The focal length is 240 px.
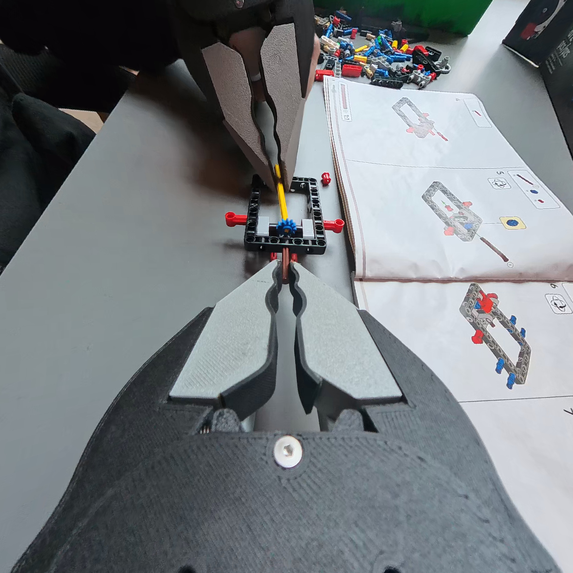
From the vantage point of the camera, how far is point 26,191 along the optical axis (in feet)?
0.608

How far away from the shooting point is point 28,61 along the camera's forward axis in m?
0.255

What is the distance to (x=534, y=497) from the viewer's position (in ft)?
0.437

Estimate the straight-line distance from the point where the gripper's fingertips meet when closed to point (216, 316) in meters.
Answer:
0.071

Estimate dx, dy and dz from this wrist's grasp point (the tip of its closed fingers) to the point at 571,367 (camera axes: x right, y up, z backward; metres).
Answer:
(0.196, -0.070, -0.012)

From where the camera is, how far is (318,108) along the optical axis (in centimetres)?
26.8

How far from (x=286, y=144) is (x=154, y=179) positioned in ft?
0.387

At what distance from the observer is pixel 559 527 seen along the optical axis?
0.129 meters

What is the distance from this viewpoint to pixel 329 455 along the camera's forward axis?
0.049 m

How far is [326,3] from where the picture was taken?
0.358 meters

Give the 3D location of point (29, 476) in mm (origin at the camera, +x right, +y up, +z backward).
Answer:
(-131, -97, -122)

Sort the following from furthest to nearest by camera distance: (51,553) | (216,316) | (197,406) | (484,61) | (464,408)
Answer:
(484,61), (464,408), (216,316), (197,406), (51,553)

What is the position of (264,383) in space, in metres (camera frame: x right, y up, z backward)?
(-0.006, -0.028, -0.071)

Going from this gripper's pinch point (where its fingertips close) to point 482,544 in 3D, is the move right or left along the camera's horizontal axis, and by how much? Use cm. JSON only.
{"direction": "right", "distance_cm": 3.2}

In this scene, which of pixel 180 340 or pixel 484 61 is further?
pixel 484 61

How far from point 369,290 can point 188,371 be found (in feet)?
0.463

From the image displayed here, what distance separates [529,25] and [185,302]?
0.583 metres

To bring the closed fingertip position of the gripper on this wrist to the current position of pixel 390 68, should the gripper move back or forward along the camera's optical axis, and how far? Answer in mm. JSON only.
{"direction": "forward", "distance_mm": 150}

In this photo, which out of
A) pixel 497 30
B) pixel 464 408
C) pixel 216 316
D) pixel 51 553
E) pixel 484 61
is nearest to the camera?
pixel 51 553

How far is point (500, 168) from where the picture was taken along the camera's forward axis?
0.242 metres

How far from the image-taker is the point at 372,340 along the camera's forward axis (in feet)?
0.269

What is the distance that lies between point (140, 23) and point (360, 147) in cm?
23.2

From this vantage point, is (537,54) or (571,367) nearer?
(571,367)

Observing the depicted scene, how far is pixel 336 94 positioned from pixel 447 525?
350 mm

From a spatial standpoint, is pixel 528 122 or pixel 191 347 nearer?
pixel 191 347

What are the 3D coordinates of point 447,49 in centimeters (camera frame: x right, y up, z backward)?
(23.1, 34.0, -34.6)

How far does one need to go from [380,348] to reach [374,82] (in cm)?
35.2
